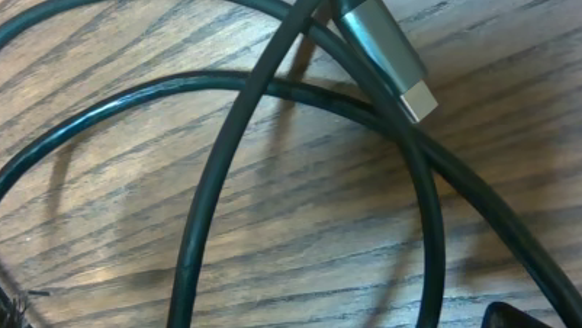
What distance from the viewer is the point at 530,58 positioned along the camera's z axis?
0.330ft

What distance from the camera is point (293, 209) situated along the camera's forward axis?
120mm

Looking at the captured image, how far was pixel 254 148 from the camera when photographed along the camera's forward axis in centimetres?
11.8

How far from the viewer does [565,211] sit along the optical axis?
106 millimetres

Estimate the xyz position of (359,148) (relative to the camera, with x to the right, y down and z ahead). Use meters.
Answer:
(0.016, -0.004, 0.113)

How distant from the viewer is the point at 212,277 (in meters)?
0.130

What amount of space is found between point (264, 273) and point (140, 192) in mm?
41

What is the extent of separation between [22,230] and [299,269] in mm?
88

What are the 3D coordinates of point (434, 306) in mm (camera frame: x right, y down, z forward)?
(34, 34, 115)

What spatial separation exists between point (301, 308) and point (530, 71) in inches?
3.08

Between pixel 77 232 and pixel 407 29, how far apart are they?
107 mm

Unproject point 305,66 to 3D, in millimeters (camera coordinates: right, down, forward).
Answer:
(3, -23, 111)

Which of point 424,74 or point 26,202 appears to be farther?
point 26,202

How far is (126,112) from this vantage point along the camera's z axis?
12.4cm

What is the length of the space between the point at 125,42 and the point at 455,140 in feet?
0.278

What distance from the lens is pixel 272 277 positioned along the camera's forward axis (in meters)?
0.126

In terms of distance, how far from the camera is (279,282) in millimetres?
126

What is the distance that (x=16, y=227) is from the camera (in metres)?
0.142

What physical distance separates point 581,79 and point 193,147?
0.088m

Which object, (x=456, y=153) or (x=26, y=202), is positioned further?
(x=26, y=202)

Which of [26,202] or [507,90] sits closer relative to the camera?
[507,90]
